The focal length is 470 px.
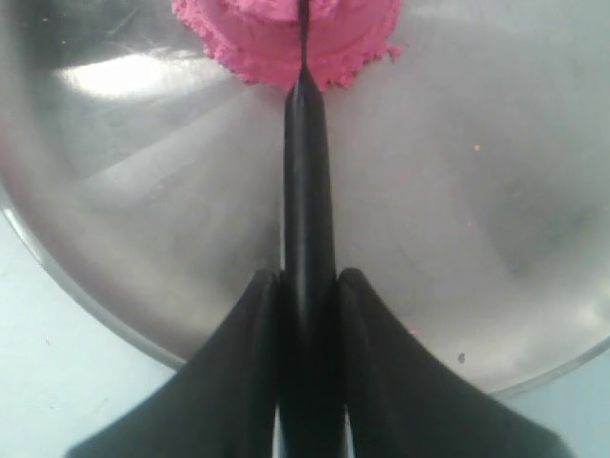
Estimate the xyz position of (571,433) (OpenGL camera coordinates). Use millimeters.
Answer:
(91, -70, -168)

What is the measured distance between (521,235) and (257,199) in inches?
3.61

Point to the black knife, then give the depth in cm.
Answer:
(306, 181), 12.6 cm

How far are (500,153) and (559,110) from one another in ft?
0.087

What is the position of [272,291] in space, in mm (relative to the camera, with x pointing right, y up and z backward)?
(-7, -14, -108)

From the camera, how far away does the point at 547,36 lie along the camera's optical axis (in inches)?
6.63

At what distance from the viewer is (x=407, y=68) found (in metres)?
0.166

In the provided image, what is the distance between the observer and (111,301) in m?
0.150

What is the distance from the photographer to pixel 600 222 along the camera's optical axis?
16.5 cm

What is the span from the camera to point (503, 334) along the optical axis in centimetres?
16.0

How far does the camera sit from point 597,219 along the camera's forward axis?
6.51 inches

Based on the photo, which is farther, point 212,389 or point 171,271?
point 171,271

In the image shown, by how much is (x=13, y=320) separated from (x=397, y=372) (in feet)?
0.475

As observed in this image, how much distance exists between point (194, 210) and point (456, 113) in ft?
0.318

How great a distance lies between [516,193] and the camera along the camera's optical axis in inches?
6.53

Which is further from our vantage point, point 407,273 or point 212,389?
point 407,273

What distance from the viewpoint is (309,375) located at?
10.4 cm
